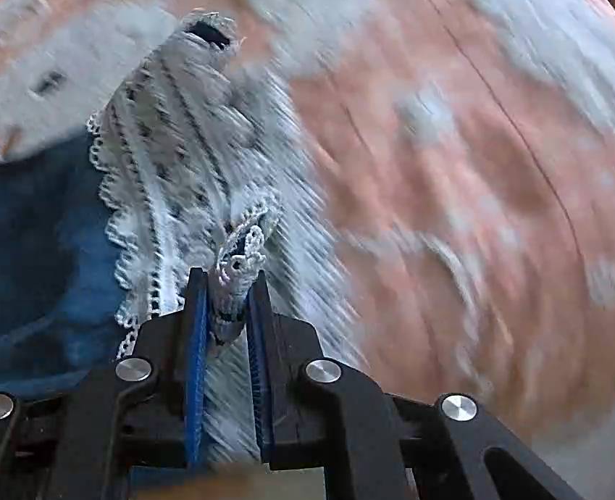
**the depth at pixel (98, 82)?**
about 11.2 inches

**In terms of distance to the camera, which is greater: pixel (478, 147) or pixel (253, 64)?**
pixel (253, 64)

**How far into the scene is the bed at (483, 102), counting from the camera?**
about 8.1 inches

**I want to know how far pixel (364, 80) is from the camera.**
about 9.0 inches

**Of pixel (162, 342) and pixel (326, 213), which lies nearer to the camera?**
pixel (162, 342)

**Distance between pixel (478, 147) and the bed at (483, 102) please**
about 1.1 inches

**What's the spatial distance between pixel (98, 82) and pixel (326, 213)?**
about 8.2 inches

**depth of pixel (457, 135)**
about 7.9 inches

